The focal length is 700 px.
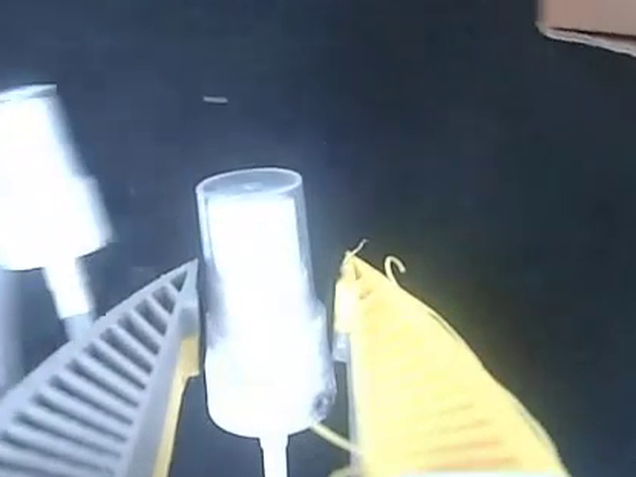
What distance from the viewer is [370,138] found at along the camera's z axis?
18.8cm

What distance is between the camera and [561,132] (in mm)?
193

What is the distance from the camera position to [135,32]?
0.17 meters

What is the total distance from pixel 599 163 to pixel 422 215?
0.05m

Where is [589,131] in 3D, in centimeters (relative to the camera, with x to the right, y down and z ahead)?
(7.4, -3.0, 19.4)

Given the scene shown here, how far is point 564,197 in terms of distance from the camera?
200 mm

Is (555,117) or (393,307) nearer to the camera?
(393,307)

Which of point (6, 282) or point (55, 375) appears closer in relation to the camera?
point (55, 375)

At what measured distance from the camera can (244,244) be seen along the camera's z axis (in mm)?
126

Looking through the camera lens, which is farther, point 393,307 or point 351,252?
point 351,252

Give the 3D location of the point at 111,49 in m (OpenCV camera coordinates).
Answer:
(-0.053, -0.048, 0.173)

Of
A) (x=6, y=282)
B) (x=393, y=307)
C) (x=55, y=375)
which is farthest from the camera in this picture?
(x=6, y=282)

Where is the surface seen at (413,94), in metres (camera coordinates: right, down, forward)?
(0.025, -0.038, 0.185)

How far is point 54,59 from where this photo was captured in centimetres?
17.2

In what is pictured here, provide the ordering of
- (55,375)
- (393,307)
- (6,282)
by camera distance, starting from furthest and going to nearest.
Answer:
1. (6,282)
2. (393,307)
3. (55,375)

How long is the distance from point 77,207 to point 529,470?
127mm

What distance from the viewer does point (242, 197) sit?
0.12 metres

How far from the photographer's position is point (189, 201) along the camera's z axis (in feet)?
0.62

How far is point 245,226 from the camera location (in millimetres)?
125

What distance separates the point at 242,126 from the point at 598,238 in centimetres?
10.7

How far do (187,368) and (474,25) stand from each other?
118mm

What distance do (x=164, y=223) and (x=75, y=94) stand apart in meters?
0.04

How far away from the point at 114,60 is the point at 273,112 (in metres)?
0.04
